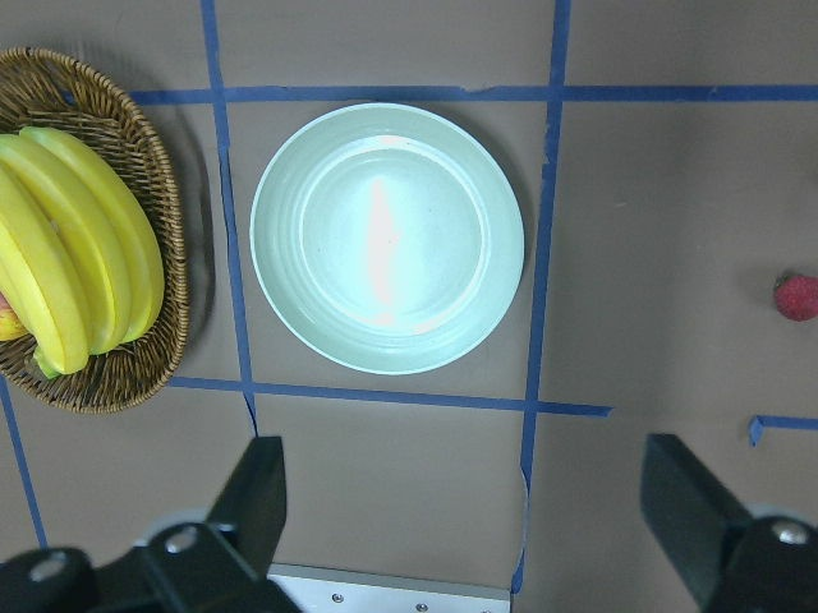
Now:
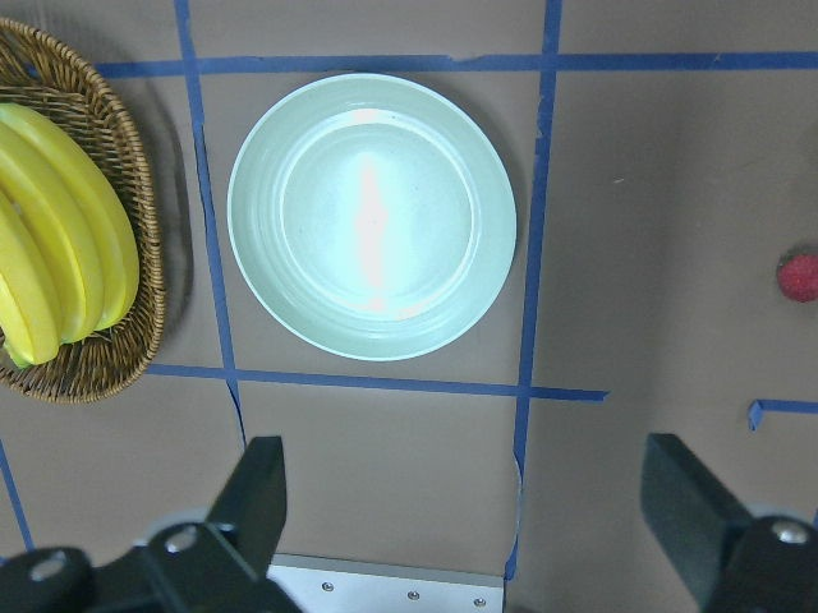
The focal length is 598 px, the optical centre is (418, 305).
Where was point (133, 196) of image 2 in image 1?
[161, 215]
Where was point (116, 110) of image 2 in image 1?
[149, 135]
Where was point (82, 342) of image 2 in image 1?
[106, 355]
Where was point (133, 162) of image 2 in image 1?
[162, 184]
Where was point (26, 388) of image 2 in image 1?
[51, 399]
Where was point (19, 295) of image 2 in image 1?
[55, 307]
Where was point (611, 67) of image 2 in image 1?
[614, 97]
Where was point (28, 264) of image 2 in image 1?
[64, 279]
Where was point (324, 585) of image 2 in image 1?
[333, 596]
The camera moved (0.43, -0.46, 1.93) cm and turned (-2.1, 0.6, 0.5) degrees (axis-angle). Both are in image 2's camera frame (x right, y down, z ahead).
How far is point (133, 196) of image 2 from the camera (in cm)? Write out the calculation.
In image 1: (161, 215)
Lens distortion: small
Corrected for the turn = (161, 215) rotated by (2.1, -0.6, -0.5) degrees = (151, 194)
Disparity in x = 151 - 133 = 18 px
Pixels from centre = 151 - 418 = -267 px
Depth = (focal length * move right - pixels from centre * move ahead) / disparity = (598 * 0.43 - (-267) * 1.93) / 18 = (257.14 - (-515.31)) / 18 = 772.45 / 18 = 42.9 cm
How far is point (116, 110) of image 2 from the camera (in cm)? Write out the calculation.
In image 1: (149, 135)
Lens distortion: small
Corrected for the turn = (149, 135) rotated by (2.1, -0.6, -0.5) degrees = (137, 113)
Disparity in x = 137 - 116 = 21 px
Pixels from centre = 137 - 418 = -281 px
Depth = (focal length * move right - pixels from centre * move ahead) / disparity = (598 * 0.43 - (-281) * 1.93) / 21 = (257.14 - (-542.33)) / 21 = 799.47 / 21 = 38.1 cm
